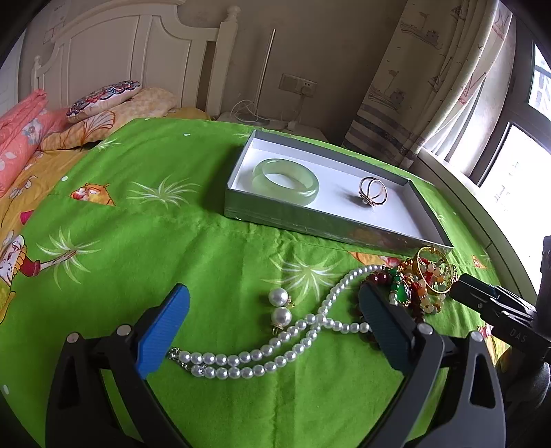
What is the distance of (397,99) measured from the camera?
2.012 feet

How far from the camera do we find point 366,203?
271 millimetres

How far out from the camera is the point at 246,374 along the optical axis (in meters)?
0.10

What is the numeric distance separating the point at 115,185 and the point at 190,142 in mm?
137

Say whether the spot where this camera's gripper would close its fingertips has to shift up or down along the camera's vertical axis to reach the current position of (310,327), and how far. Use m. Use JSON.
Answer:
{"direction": "down", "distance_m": 0.036}

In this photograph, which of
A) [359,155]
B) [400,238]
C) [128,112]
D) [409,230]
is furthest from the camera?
[128,112]

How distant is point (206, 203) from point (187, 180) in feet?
0.15

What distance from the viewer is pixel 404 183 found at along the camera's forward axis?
0.34m

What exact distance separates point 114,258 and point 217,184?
136 mm

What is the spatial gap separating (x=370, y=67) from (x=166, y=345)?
123.2 centimetres

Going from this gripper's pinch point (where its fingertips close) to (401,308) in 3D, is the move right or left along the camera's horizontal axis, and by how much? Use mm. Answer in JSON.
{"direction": "right", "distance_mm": 57}

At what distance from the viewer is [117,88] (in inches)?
20.99

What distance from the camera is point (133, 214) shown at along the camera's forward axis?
0.17 m

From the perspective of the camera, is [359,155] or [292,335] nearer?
[292,335]

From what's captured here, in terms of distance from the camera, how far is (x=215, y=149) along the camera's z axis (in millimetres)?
283

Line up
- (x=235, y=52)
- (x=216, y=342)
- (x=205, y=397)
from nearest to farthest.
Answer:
1. (x=205, y=397)
2. (x=216, y=342)
3. (x=235, y=52)

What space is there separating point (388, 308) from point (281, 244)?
0.388 feet

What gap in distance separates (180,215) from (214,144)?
16.1 cm

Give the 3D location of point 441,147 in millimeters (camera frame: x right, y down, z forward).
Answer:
(627, -299, 573)

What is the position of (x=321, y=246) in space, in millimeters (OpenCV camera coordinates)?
(44, 19, 197)

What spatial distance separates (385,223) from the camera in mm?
254

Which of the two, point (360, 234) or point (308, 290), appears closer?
point (308, 290)

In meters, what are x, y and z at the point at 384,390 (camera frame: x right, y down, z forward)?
(0.081, 0.121, 0.106)

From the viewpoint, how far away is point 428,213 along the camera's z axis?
0.27 meters

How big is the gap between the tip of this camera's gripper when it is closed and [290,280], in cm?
3.4

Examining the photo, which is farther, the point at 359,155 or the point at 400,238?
the point at 359,155

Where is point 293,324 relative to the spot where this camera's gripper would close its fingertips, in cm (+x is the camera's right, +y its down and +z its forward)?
(1.3, 3.3, 0.4)
